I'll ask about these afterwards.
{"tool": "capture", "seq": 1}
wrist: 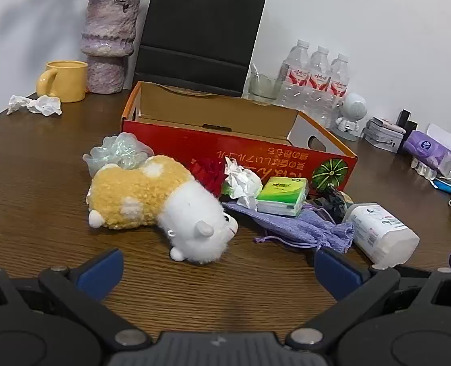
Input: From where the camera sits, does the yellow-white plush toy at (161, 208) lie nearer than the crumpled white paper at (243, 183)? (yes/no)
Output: Yes
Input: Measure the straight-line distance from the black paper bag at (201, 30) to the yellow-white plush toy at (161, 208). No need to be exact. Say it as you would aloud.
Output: Fifty centimetres
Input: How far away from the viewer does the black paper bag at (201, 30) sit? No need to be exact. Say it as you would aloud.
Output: Sixty-one centimetres
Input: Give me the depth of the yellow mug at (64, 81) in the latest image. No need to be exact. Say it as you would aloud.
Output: Fifty-two centimetres
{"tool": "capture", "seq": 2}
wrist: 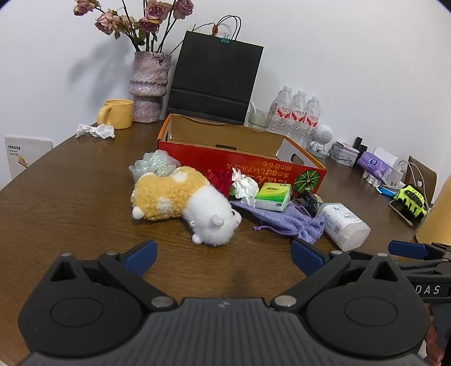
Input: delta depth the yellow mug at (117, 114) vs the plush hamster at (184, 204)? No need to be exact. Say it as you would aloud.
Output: Twenty-seven centimetres
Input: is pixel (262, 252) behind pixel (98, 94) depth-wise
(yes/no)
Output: No
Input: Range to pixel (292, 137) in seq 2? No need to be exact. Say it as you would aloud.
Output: Seventy-seven centimetres
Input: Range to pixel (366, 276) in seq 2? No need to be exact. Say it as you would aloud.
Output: Seven centimetres
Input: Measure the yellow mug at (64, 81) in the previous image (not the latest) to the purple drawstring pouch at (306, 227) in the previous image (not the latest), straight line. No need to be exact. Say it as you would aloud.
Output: Fifty-three centimetres
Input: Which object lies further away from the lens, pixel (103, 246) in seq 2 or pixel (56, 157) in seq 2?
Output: Pixel (56, 157) in seq 2
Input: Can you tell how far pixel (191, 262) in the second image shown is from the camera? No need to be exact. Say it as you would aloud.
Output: Twenty-two centimetres
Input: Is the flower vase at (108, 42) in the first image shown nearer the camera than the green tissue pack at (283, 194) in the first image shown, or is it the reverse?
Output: The green tissue pack
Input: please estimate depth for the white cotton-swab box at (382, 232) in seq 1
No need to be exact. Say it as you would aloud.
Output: Thirty centimetres
